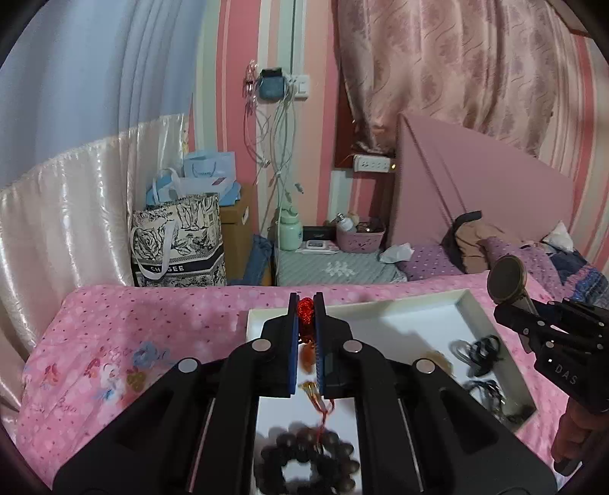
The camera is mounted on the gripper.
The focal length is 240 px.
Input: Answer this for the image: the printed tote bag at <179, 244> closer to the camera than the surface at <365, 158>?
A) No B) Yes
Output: B)
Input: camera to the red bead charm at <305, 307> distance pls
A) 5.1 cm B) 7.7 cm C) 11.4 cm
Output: C)
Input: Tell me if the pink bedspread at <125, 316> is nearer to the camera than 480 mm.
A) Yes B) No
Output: A)
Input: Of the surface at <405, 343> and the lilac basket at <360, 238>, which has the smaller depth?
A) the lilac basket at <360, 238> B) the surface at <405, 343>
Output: B)
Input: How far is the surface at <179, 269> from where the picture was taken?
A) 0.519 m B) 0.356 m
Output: A)
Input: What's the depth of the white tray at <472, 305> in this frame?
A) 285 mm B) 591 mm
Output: A)
